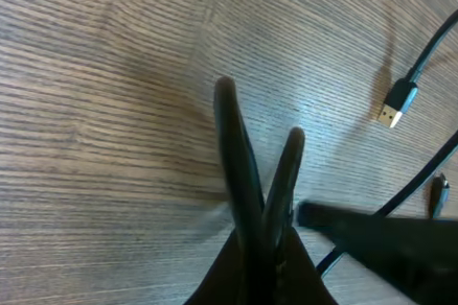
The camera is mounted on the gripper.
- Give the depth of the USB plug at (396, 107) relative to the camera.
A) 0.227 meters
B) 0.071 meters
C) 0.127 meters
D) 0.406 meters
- A
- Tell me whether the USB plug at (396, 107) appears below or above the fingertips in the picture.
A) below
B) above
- B
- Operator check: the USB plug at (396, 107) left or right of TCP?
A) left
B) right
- B
